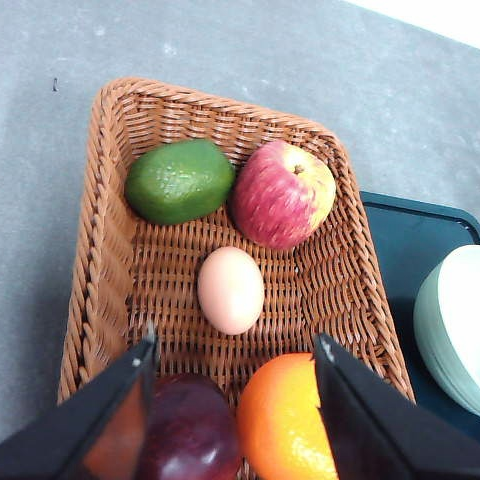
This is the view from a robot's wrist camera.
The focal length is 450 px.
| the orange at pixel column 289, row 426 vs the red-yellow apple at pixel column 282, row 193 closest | the orange |
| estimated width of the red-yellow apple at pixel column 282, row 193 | 0.068 m |
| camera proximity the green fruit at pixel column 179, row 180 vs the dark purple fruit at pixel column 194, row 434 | the dark purple fruit |
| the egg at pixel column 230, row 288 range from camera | 0.282 m |
